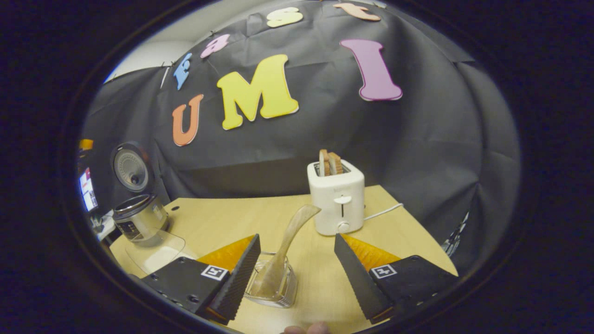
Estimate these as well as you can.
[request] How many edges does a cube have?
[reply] Twelve edges
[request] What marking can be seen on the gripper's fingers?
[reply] Each finger has a square black-and-white marker on it.
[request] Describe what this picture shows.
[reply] A fisheye view shows two gripper fingers over a light wooden table with a white toaster holding bread, a clear container with a utensil in it and a metallic pot-like object, in front of a black backdrop with colorful letters.
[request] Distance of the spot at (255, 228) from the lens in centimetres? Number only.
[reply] 43.1
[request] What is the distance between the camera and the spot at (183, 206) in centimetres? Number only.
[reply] 66.1
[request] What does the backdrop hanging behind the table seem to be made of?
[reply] Dark fabric
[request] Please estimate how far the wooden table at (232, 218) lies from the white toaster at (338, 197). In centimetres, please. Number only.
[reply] 38.9
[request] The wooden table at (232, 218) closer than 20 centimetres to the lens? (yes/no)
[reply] No
